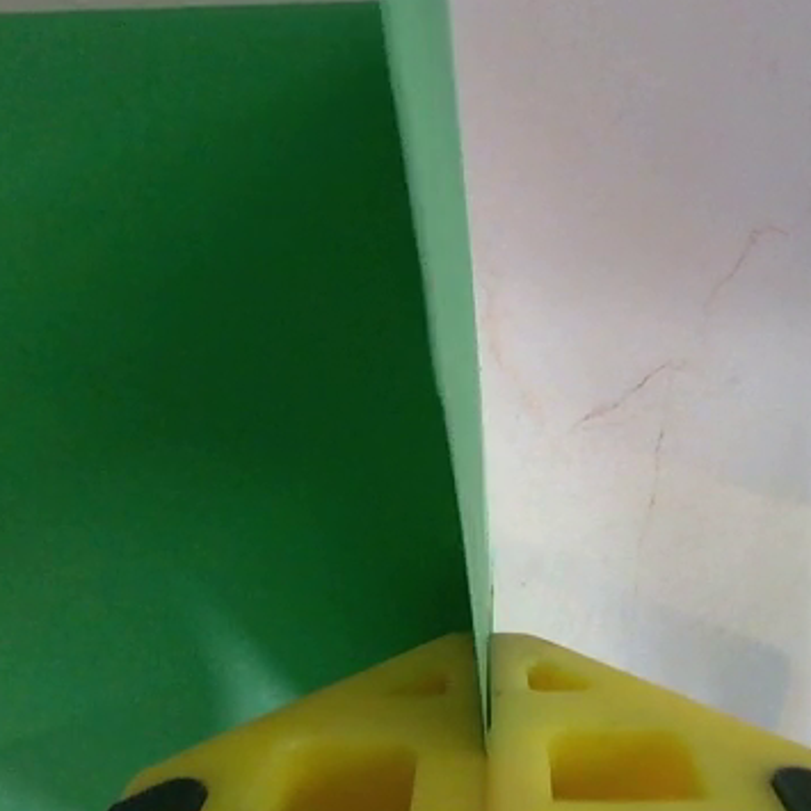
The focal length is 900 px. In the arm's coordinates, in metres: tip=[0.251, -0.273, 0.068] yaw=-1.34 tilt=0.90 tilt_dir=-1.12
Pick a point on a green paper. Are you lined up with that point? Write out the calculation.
Green paper: at (85, 284)
Where the gripper would land, going straight down: (221, 544)
Error right in the picture: about -0.013 m
Error up in the picture: about 0.039 m
Picture right, in the arm's axes = (cos(yaw), sin(yaw)) = (cos(-1.34), sin(-1.34)) = (0.229, -0.973)
Picture up, in the arm's axes = (-sin(yaw), cos(yaw)) = (0.973, 0.229)
Move = error right * picture right + error up * picture up = -0.013 * (0.229, -0.973) + 0.039 * (0.973, 0.229) = (0.035, 0.022) m
Target = tip + move = (0.251, -0.273) + (0.035, 0.022) = (0.286, -0.251) m
Distance to move = sqrt(0.035^2 + 0.022^2) = 0.041 m
Lined up (within 0.02 m)? 0.041 >= 0.02, so no
